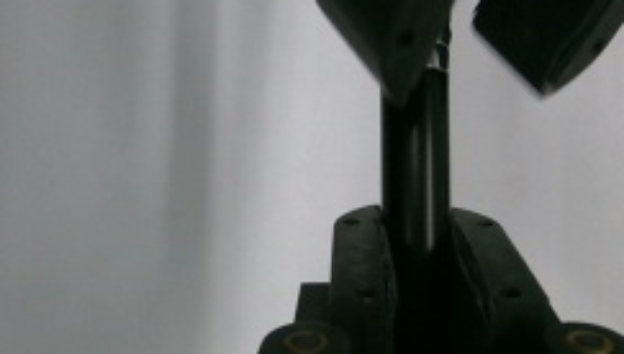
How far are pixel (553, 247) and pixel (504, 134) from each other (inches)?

2.1 inches

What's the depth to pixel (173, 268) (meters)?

0.171 meters

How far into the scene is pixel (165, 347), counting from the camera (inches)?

6.5 inches

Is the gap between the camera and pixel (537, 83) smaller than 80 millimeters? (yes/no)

No

